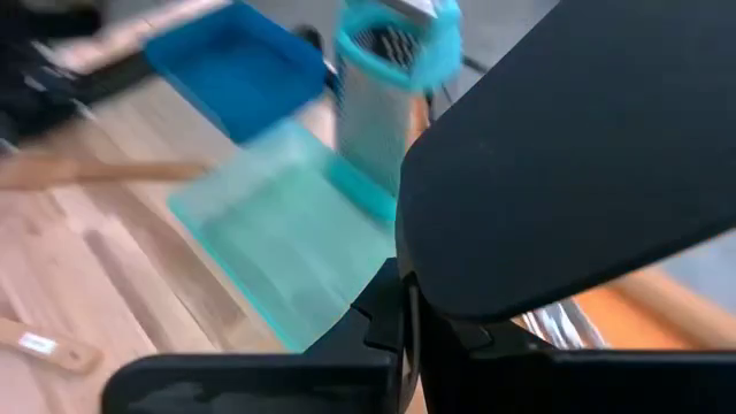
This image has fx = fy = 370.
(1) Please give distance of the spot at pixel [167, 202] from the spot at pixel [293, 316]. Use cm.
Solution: 24.0
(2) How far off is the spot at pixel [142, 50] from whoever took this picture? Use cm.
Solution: 58.9
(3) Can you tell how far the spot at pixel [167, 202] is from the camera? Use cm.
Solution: 49.1
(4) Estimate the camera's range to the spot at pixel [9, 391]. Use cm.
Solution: 36.2
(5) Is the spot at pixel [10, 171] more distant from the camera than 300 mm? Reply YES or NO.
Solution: YES.
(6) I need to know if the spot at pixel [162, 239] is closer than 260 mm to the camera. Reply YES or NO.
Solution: NO.
